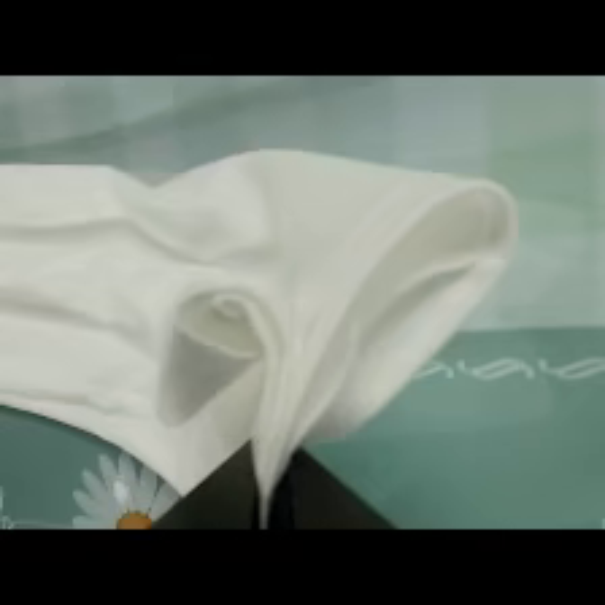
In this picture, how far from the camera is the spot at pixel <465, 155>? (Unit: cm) 28.1 cm
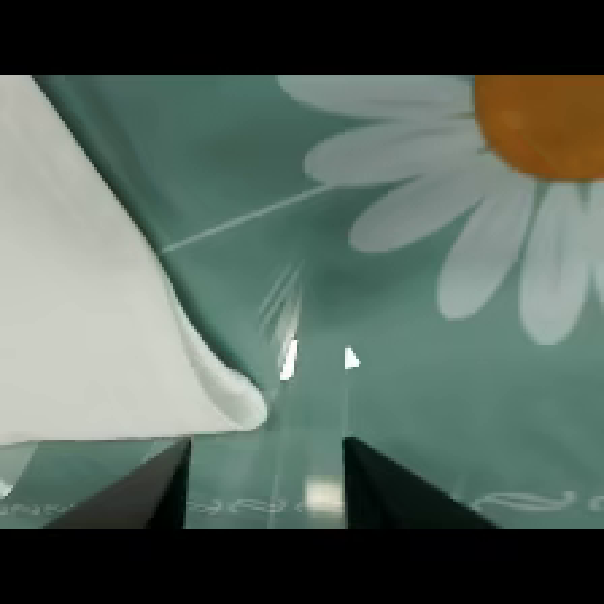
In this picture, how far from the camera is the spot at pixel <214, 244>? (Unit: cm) 19.4 cm
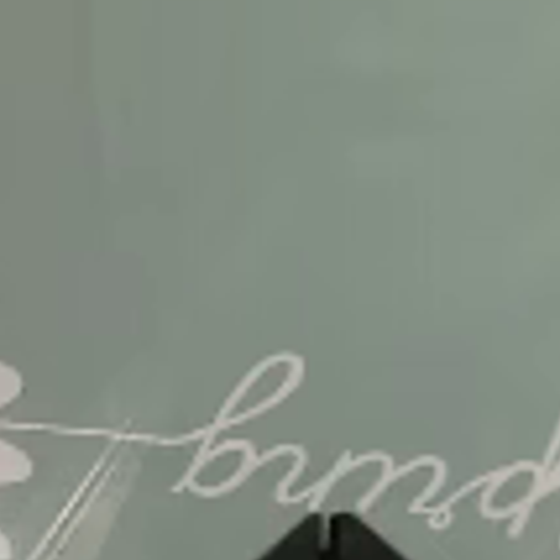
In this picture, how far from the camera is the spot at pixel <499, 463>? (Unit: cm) 25.6 cm
